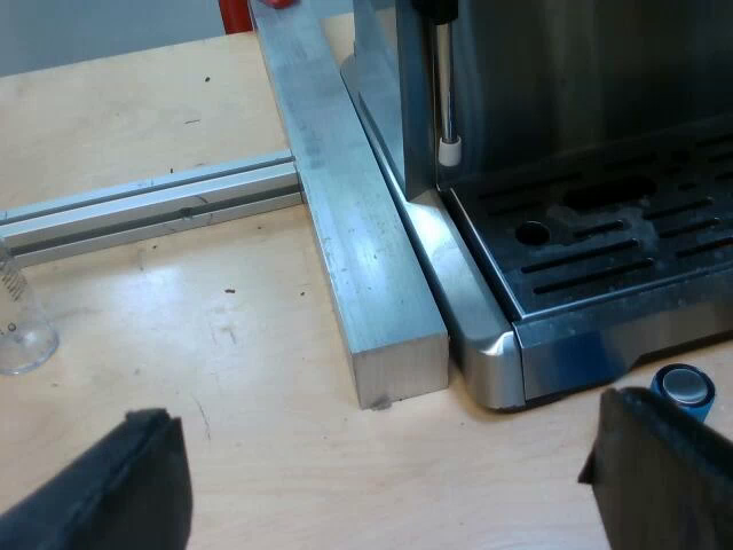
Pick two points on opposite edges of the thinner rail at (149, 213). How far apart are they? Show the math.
Physical size ≈ 3.9 cm
Edge pixels: (143, 183), (155, 237)
Apparent size = √((155 − 143)² + (237 − 183)²) = 55 px
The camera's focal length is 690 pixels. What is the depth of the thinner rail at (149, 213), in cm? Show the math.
Distance = focal length × physical size ÷ apparent size = 690 × 3.9 ÷ 55 = 48.9 cm
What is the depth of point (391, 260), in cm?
39.1
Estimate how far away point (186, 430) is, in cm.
38.8
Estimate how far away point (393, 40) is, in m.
0.368
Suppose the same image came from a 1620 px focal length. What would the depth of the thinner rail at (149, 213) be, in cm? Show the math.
Distance = focal length × physical size ÷ apparent size = 1620 × 3.9 ÷ 55 = 114.9 cm
